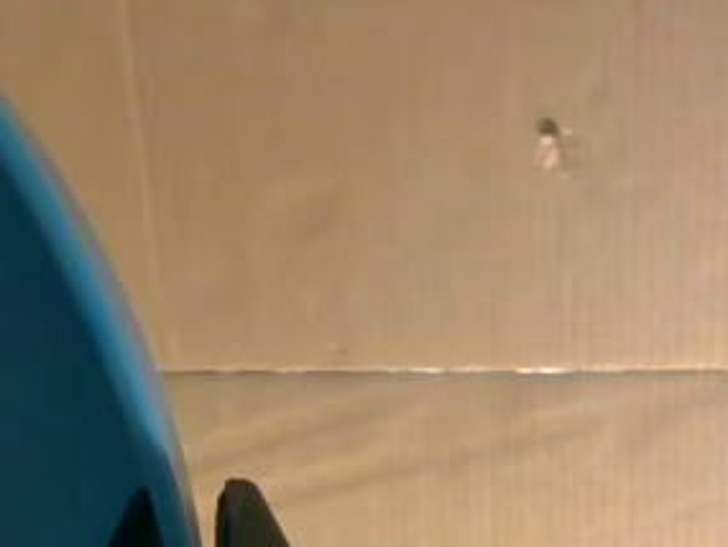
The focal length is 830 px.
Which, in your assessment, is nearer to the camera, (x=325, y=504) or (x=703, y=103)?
(x=703, y=103)

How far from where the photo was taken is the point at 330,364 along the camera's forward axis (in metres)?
0.43

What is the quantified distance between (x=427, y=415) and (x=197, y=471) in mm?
128

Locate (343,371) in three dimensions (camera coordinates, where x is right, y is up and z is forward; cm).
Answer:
(-1.2, -5.0, 43.0)

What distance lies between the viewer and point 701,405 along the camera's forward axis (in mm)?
421

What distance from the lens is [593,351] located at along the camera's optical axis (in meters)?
0.42

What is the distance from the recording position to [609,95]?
1.278ft

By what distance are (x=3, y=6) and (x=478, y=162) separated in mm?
249

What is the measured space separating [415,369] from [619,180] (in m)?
0.13

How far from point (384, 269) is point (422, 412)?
76mm

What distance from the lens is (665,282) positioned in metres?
0.41

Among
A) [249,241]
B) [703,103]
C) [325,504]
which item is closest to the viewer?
[703,103]

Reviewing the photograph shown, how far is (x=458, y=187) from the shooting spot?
403 mm

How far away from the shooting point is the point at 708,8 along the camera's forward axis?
37.9 centimetres

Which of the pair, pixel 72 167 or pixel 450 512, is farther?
pixel 450 512

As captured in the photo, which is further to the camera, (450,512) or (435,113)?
(450,512)

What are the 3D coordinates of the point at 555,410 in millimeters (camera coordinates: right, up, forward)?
(89, -65, 427)

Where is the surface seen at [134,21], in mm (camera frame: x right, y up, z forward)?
(-113, 124, 392)

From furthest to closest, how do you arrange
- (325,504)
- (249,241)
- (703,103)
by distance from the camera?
(325,504)
(249,241)
(703,103)

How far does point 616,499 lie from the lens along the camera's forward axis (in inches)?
17.17

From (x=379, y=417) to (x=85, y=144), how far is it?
0.21m

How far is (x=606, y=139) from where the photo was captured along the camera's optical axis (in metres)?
0.39

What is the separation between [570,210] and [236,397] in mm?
189
